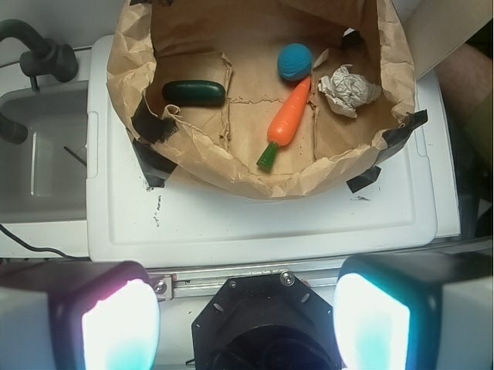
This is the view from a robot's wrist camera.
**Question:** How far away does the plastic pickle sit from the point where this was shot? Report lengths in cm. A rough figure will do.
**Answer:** 28

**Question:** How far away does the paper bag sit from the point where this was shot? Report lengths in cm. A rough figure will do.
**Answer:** 17

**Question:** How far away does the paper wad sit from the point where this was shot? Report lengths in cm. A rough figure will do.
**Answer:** 25

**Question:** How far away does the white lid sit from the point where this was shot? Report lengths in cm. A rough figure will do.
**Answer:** 28

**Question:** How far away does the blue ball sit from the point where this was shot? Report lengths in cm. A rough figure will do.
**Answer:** 26

